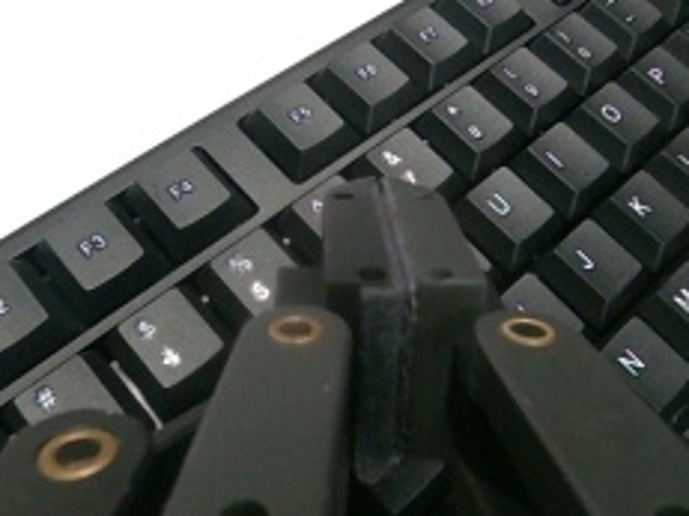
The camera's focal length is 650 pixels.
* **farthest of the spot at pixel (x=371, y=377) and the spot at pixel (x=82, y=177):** the spot at pixel (x=82, y=177)
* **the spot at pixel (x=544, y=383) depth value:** 67 mm
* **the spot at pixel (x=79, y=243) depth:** 113 mm
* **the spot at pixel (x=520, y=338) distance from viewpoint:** 75 mm
